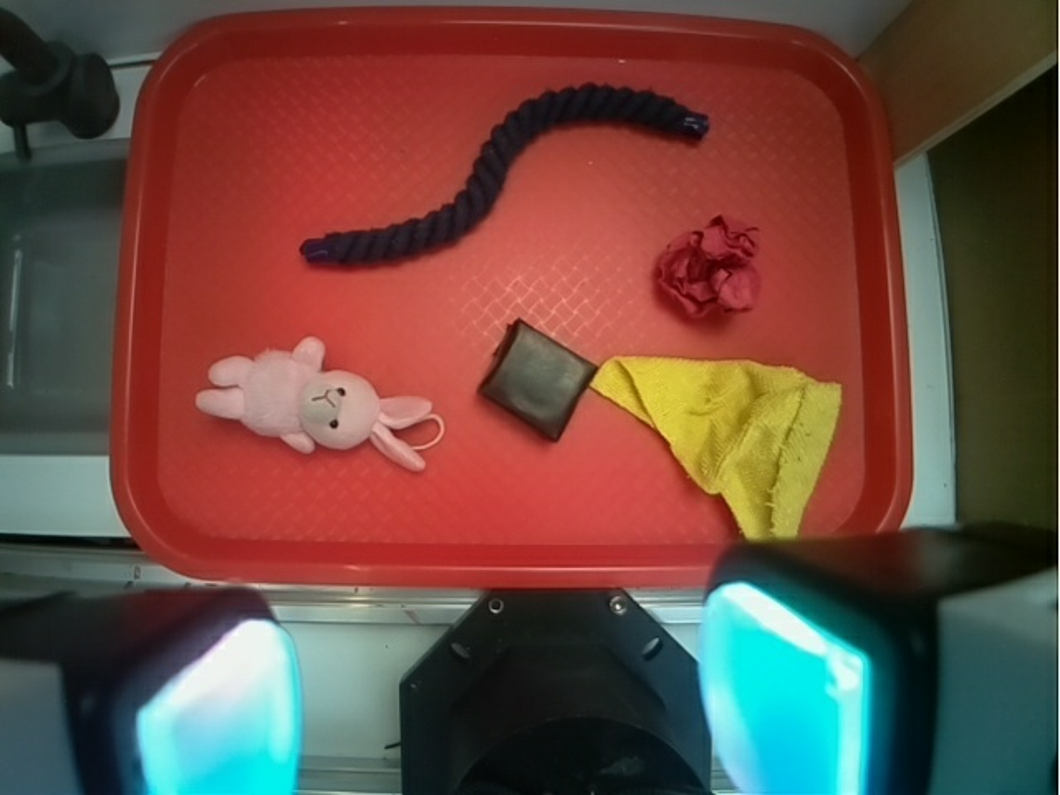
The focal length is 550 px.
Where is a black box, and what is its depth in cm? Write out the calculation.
Pixel: (539, 378)
Opposite edges: (496, 356), (575, 405)
Size in pixels = sqrt((575 - 496)^2 + (405 - 356)^2) = 93 px
Actual size: about 4.1 cm
Distance from the camera = focal length * actual size / size in pixels = 550 * 4.1 / 93 = 24.2 cm
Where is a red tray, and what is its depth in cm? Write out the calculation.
Pixel: (499, 499)
Opposite edges: (120, 298), (901, 298)
Size in pixels = 901 - 120 = 781 px
Actual size: about 37.9 cm
Distance from the camera = focal length * actual size / size in pixels = 550 * 37.9 / 781 = 26.7 cm
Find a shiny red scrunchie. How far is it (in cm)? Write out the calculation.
Pixel: (711, 270)
Opposite edges: (654, 269), (753, 265)
Size in pixels = sqrt((753 - 654)^2 + (269 - 265)^2) = 99 px
Actual size: about 4.4 cm
Distance from the camera = focal length * actual size / size in pixels = 550 * 4.4 / 99 = 24.4 cm
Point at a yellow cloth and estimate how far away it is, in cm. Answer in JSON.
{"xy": [737, 423], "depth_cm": 25.6}
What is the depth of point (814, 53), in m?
0.270
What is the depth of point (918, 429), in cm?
26.4
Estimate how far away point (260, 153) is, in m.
0.268
